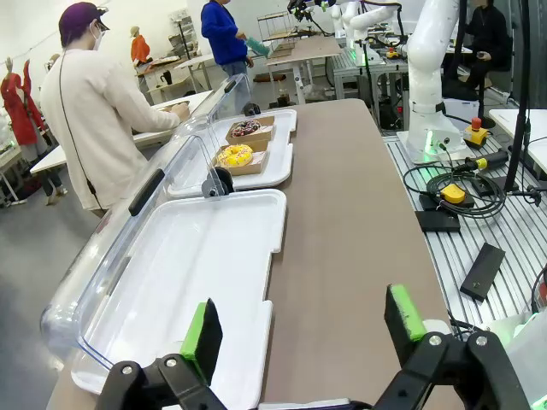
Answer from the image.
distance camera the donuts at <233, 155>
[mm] 794
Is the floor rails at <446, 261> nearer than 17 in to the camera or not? No
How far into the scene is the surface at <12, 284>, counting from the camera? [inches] 82.5
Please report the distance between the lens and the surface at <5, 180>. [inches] 131.1
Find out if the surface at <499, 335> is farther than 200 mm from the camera Yes
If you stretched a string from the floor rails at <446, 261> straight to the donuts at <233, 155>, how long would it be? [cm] 58.0
